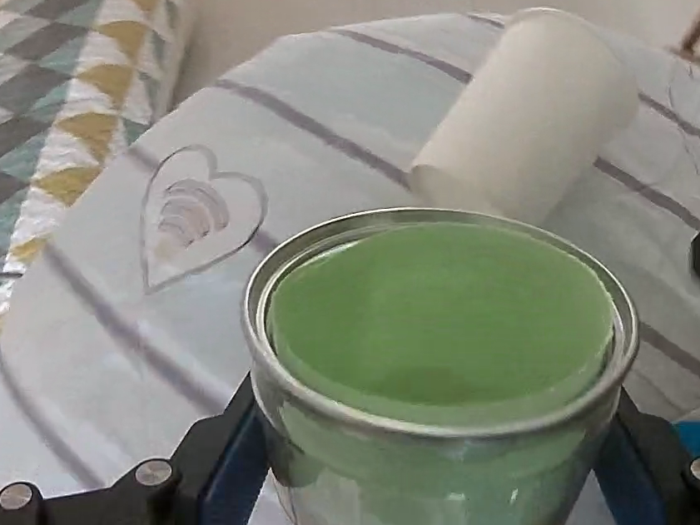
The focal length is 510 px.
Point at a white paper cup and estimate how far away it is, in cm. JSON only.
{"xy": [551, 95], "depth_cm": 18.3}
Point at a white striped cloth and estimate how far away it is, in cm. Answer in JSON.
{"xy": [106, 369], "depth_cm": 17.7}
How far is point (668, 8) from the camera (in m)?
1.504
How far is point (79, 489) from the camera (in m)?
0.152
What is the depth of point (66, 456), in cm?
15.7
